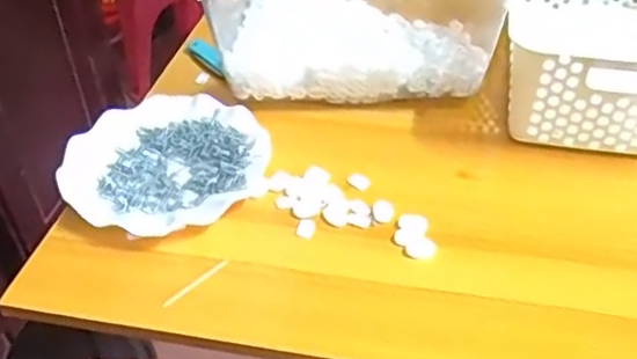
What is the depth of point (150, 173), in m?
0.62
